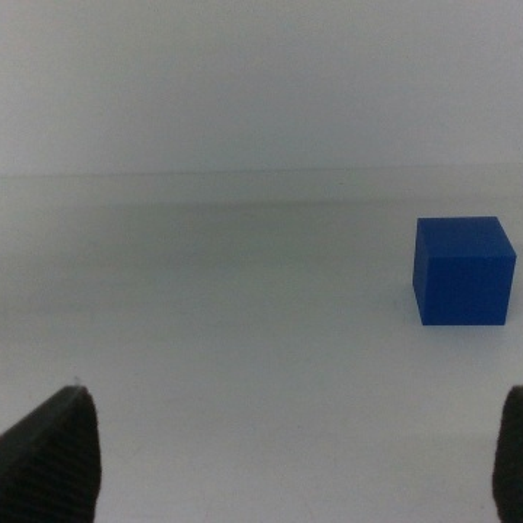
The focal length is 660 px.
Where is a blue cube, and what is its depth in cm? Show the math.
Location: (464, 253)
Edge pixels: (464, 218), (464, 324)
Size in pixels = 324 − 218 = 106 px
Physical size ≈ 6.8 cm
Distance = focal length × physical size ÷ size in pixels = 660 × 6.8 ÷ 106 = 42.3 cm
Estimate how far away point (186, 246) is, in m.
0.522
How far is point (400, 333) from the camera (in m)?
0.416
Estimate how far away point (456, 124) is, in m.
0.612
